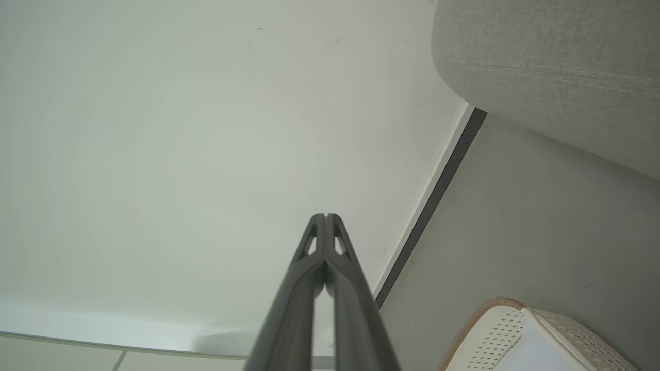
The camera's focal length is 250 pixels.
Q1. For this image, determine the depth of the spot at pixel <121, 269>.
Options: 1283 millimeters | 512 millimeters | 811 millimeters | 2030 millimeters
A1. 811 millimeters

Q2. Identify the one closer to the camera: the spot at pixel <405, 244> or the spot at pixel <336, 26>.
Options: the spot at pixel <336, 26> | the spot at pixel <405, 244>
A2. the spot at pixel <336, 26>

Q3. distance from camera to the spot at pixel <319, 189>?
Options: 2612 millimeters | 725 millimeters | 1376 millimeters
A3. 725 millimeters

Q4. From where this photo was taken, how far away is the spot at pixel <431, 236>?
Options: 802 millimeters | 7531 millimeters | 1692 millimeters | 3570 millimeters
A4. 802 millimeters

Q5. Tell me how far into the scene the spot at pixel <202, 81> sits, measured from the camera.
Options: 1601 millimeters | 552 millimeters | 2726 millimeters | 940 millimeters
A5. 552 millimeters

